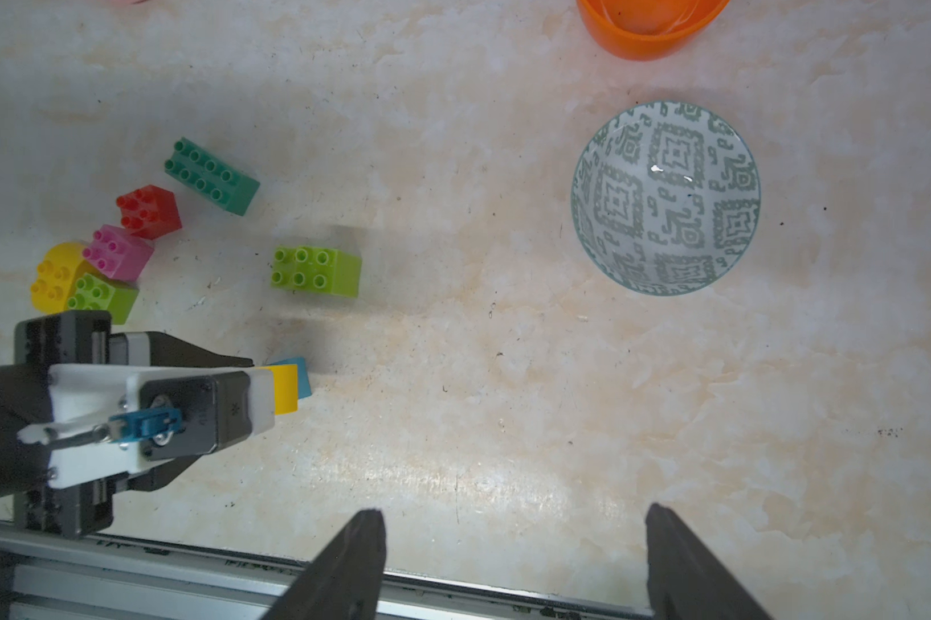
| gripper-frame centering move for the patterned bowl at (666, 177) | 104 mm to the right, then 38 mm up |
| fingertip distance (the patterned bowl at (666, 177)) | 244 mm |
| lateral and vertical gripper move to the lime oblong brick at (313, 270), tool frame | 154 mm to the left, then 21 mm down |
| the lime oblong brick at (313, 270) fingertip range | 253 mm |
